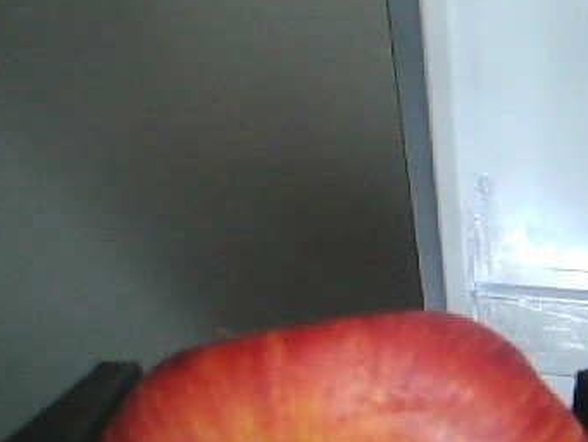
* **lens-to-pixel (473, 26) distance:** 37.1 centimetres
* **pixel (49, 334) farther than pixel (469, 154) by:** 101.3 centimetres
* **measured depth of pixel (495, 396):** 9.0 centimetres
